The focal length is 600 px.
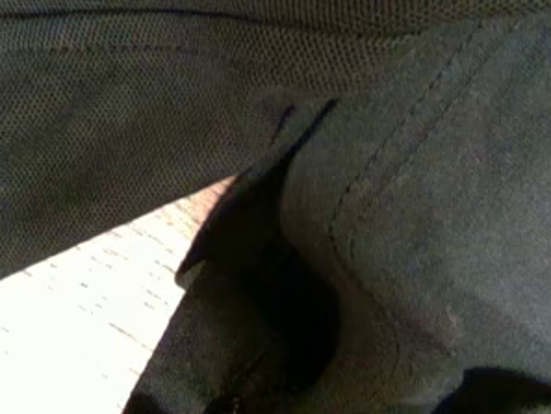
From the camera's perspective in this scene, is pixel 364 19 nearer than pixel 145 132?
Yes

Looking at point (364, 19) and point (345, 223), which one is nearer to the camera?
point (364, 19)

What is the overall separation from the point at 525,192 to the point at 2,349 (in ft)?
0.389

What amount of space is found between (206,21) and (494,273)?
7.3cm

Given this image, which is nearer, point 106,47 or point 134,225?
point 106,47

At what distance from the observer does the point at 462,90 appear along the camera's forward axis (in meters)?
0.110

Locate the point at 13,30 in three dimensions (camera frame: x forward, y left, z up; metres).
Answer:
(0.104, 0.046, 0.031)

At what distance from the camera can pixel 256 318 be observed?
0.387ft

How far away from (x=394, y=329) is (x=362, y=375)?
12 millimetres

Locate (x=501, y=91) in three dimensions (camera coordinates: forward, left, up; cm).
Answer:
(11.0, -4.1, 2.1)

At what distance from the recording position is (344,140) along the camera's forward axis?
11.4 cm

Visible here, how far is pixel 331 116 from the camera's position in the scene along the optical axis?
4.47 inches

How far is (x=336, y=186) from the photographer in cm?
11.5

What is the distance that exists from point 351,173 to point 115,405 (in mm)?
79

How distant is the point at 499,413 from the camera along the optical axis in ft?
0.425

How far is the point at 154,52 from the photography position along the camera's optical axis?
4.16 inches

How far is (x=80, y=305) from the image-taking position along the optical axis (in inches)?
5.20

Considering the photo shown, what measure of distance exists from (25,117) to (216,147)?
0.036 m

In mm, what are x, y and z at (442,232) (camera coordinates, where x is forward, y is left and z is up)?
(117, -32, -5)

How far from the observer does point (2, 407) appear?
142 mm

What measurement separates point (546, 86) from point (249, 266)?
0.065m
